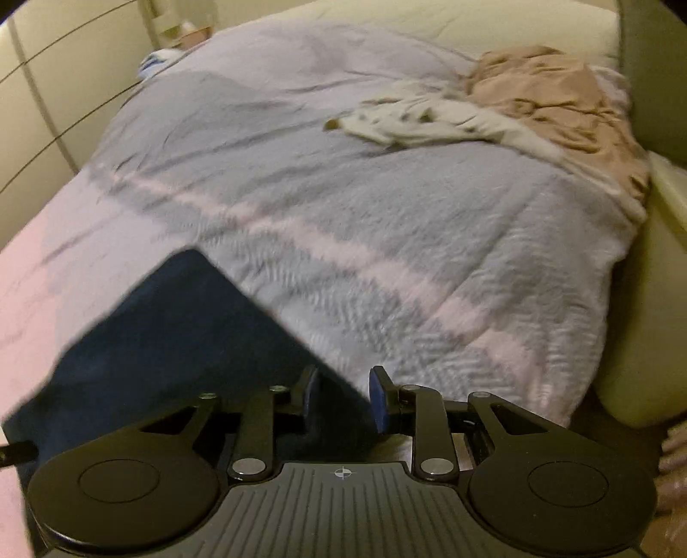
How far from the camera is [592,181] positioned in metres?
0.251

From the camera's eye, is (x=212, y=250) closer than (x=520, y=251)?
No

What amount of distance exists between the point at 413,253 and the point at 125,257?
413mm

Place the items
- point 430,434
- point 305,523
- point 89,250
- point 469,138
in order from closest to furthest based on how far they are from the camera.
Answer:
1. point 305,523
2. point 430,434
3. point 469,138
4. point 89,250

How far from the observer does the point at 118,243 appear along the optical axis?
1.409 feet

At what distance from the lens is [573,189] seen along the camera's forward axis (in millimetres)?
241

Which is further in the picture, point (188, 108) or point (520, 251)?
point (188, 108)

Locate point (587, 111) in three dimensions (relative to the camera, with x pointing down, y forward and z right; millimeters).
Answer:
(-249, 278, 328)

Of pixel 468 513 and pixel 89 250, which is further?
pixel 89 250

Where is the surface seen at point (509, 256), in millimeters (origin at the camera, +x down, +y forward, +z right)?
(-30, 214, 123)

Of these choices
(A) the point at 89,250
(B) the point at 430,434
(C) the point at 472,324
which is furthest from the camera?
(A) the point at 89,250

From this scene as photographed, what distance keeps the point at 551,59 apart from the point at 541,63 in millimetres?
23

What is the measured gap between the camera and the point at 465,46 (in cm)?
43.9

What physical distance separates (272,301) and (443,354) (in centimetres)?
13.8

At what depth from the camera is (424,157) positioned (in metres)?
0.320

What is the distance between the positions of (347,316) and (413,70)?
543 mm

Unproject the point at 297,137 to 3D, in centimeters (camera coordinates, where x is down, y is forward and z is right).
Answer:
(-25.3, 46.0, -7.4)

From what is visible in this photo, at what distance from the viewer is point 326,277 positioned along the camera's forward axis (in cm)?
24.9

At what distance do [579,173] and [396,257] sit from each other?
0.781 ft

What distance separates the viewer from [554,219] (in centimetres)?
22.4

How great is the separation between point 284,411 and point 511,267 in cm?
19.5

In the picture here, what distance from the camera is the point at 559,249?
21.8 centimetres

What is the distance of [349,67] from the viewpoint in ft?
1.838
